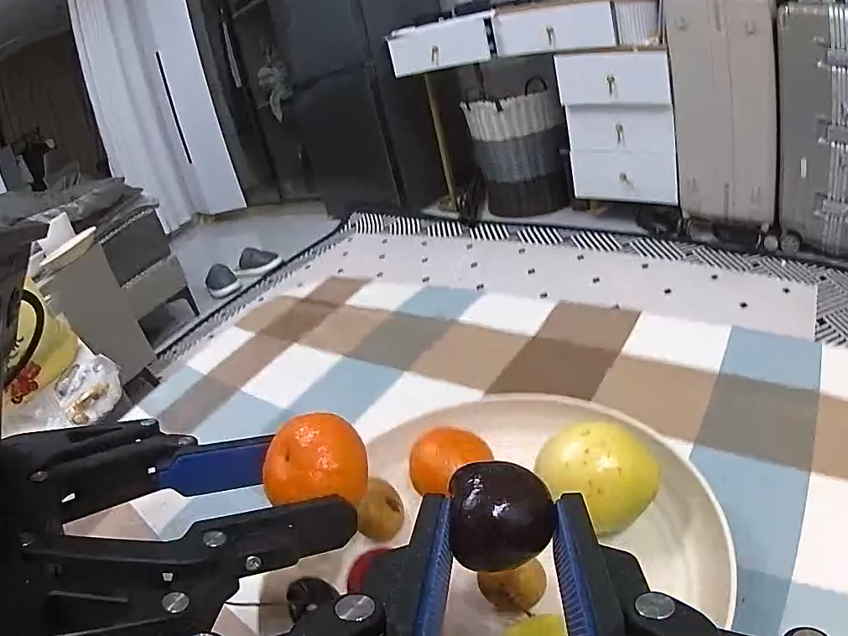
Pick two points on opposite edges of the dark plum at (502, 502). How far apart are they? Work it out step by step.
True size ≈ 2.7 cm
Edge pixels: (502, 461), (502, 571)
Apparent size = 571 − 461 = 110 px
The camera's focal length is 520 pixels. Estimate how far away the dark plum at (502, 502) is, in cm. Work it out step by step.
Distance from the camera = focal length × true size ÷ apparent size = 520 × 2.7 ÷ 110 = 12.8 cm
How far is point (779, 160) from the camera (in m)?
1.31
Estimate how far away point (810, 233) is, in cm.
135.0
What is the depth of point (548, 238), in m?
1.78
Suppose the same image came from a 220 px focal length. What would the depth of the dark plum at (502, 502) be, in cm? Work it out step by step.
Distance from the camera = focal length × true size ÷ apparent size = 220 × 2.7 ÷ 110 = 5.4 cm
